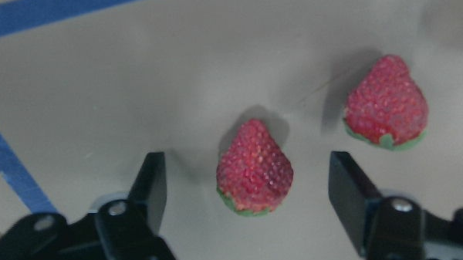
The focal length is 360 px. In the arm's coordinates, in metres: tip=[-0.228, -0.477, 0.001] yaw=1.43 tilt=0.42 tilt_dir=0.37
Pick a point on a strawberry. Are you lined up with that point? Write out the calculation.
Strawberry: pixel (255, 173)
Going straight down, the gripper lands at: (247, 166)
Gap right in the image ≈ -0.002 m
Gap up in the image ≈ 0.015 m
Image right, in the arm's axes = (cos(yaw), sin(yaw)) = (cos(1.43), sin(1.43)) = (0.140, 0.990)
Image up, in the arm's axes = (-sin(yaw), cos(yaw)) = (-0.990, 0.140)
Move = gap right × image right + gap up × image up = -0.002 × (0.140, 0.990) + 0.015 × (-0.990, 0.140) = (-0.015, 0.000) m
New position = tip + move = (-0.228, -0.477) + (-0.015, 0.000) = (-0.243, -0.477) m
Length of the move = √((-0.015)² + 0.000²) = 0.015 m
Lined up (within 0.02 m)? 0.015 < 0.02, so yes
